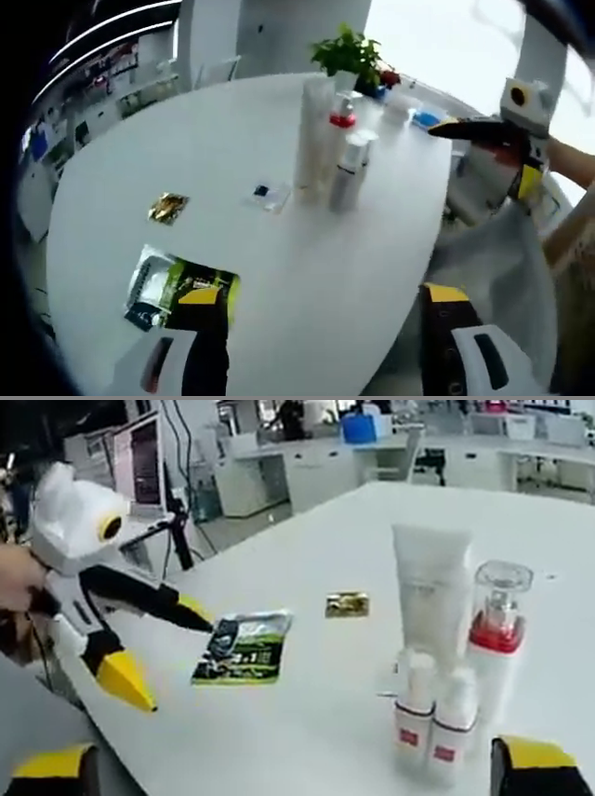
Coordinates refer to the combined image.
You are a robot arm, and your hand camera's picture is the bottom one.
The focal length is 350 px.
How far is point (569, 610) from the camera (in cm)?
39.6
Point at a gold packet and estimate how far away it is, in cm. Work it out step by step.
Location: (347, 604)
Opposite edges: (327, 604), (368, 604)
Span in pixels = 368 - 327 = 41 px
Actual span ≈ 6.4 cm
Depth = focal length * actual span / span in pixels = 350 * 6.4 / 41 = 54.6 cm
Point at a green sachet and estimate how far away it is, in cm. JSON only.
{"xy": [244, 647], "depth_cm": 47.4}
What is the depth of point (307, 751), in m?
0.306
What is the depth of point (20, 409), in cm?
126.5
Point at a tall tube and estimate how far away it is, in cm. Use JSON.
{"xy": [431, 591], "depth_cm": 24.3}
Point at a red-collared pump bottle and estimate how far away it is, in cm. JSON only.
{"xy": [496, 630], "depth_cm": 20.7}
